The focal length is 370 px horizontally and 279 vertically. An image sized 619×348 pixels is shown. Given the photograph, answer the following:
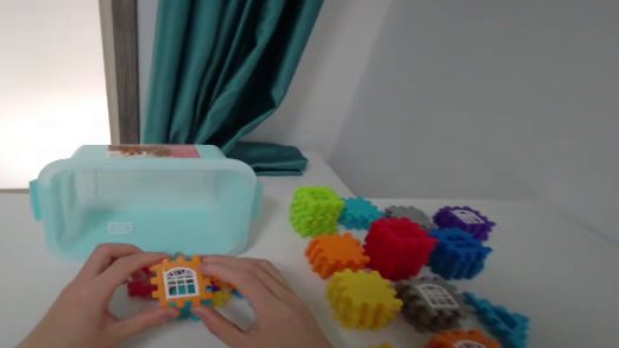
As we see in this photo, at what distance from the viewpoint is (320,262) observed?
491mm

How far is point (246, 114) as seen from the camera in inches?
41.46

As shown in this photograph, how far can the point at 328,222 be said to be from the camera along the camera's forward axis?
0.551m

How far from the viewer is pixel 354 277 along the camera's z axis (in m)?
0.453

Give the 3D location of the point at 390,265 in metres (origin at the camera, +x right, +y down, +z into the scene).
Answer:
(0.082, 0.136, 0.508)

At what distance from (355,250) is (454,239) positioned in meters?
0.133

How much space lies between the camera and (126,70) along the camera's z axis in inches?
36.01

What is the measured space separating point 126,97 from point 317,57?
0.617 metres

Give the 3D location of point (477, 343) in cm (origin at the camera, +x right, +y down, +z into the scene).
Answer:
(13.7, 20.1, 44.6)

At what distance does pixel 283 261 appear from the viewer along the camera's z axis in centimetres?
55.1

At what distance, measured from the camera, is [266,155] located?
1190 mm

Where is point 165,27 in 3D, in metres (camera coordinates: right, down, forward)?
(-0.302, -0.436, 0.740)

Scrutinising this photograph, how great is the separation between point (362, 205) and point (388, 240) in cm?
12.8

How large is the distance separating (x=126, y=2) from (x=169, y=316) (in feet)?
2.996

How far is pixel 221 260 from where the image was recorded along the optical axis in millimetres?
337

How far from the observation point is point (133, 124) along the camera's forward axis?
1055 mm
